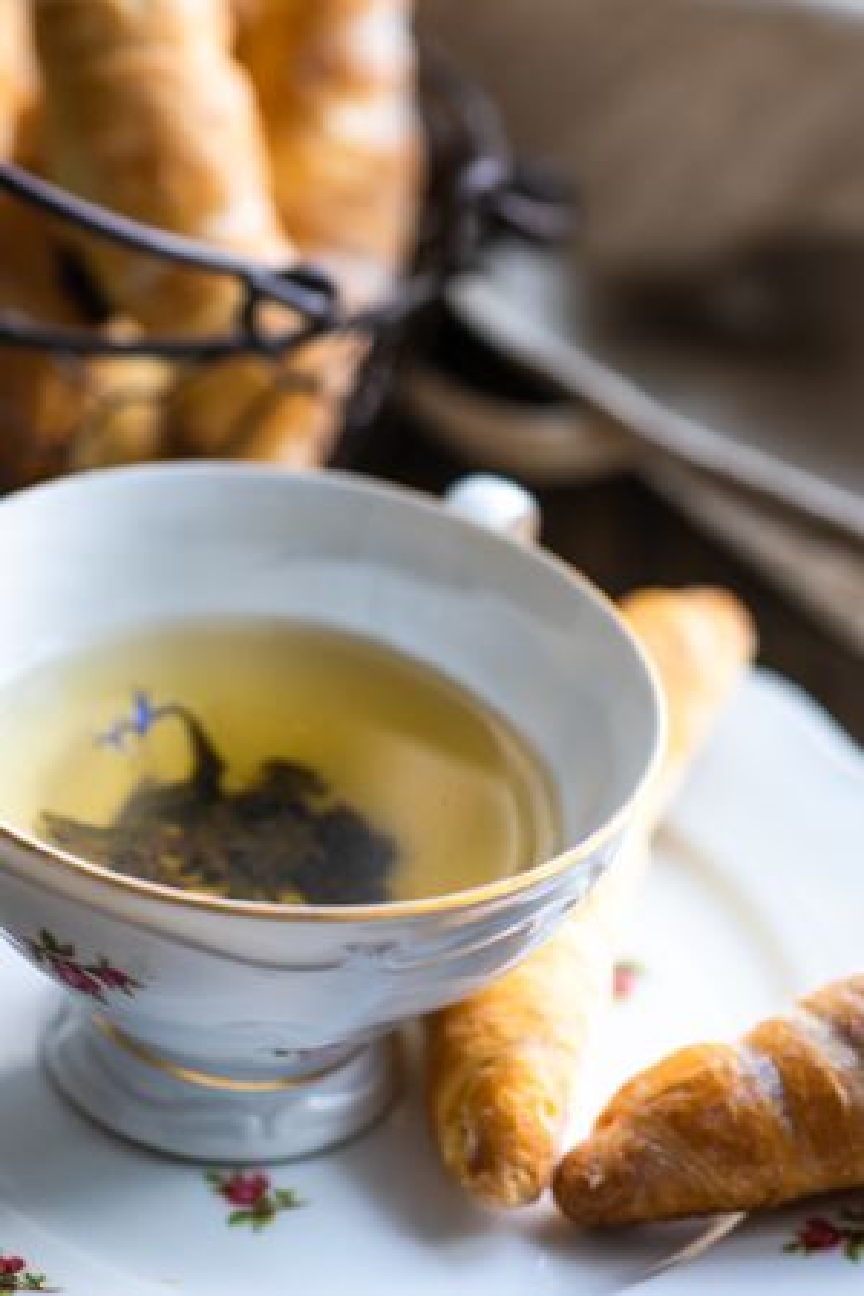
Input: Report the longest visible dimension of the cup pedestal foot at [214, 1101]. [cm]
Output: 4.4cm.
